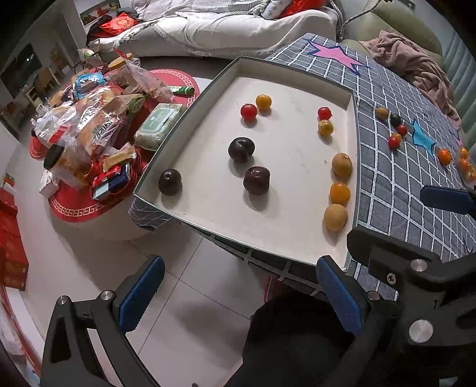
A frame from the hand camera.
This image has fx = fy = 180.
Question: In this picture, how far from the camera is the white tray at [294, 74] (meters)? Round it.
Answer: 0.25 meters

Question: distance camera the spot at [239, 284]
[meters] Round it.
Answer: 0.68 meters

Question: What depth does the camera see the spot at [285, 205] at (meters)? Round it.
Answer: 0.19 meters

